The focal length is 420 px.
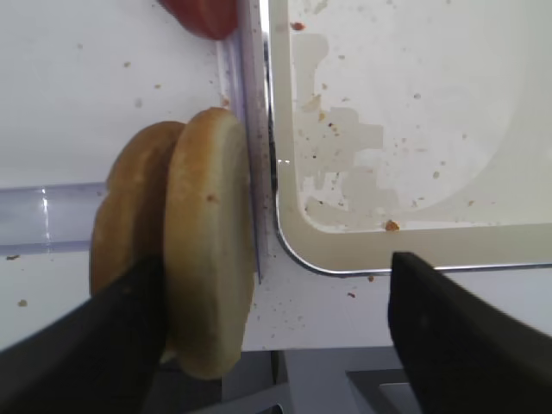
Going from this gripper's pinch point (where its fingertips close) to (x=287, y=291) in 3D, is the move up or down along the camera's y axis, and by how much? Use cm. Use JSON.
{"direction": "down", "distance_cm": 2.8}

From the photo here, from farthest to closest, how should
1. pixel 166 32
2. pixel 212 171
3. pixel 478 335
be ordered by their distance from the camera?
pixel 166 32 > pixel 212 171 > pixel 478 335

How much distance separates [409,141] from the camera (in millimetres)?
198

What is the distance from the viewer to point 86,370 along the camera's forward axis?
0.073 m

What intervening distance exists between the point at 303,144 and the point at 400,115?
0.152 ft

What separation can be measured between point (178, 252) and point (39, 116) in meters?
0.129

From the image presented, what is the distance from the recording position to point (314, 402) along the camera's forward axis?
17.43 inches

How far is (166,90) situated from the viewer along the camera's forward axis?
19.4 cm

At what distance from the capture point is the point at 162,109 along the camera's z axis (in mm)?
196

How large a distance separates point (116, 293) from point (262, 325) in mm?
150

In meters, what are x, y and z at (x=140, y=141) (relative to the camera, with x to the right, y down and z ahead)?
(-0.043, -0.014, 0.134)

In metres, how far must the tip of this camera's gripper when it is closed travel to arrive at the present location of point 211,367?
0.038

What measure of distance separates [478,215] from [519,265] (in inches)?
1.16

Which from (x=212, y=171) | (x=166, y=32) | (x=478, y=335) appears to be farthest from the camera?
(x=166, y=32)

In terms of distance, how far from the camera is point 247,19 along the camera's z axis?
0.574ft

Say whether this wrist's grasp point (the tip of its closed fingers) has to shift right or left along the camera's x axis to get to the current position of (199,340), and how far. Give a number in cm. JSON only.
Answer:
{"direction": "left", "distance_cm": 2.4}

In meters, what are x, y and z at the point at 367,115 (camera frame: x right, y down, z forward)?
(0.042, -0.033, 0.194)

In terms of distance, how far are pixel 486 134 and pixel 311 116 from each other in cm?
8.1

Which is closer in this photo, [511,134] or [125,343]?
[125,343]

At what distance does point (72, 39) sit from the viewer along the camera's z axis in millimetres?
188

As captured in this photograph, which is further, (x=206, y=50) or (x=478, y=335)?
(x=206, y=50)

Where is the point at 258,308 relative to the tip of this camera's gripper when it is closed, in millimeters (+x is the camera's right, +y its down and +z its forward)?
(-11, 38, 107)

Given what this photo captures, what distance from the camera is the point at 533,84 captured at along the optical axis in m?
0.189

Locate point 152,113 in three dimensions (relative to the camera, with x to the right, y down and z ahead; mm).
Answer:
(-58, -34, 197)

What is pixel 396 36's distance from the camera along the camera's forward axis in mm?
185
